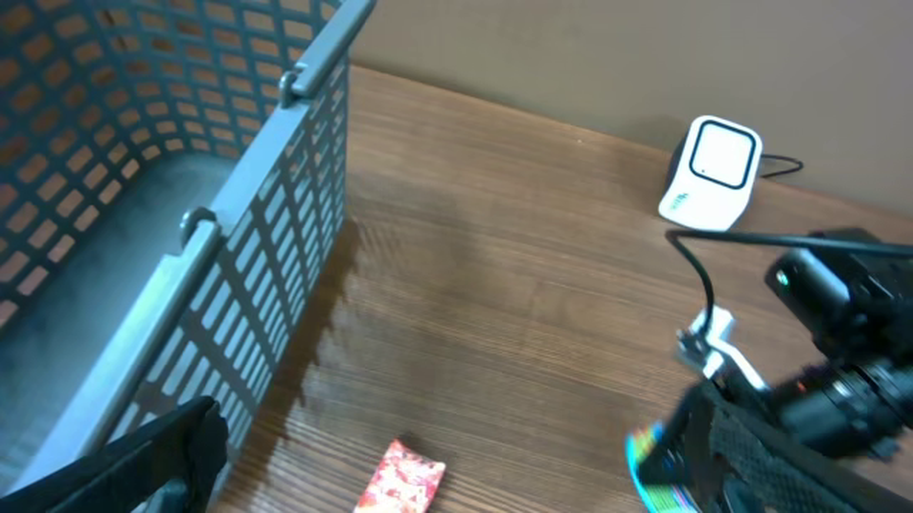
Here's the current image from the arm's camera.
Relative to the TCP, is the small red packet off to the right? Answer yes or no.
No.
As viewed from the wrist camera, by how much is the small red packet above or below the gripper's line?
Down: 253 mm.
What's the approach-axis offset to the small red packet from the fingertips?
181 mm.
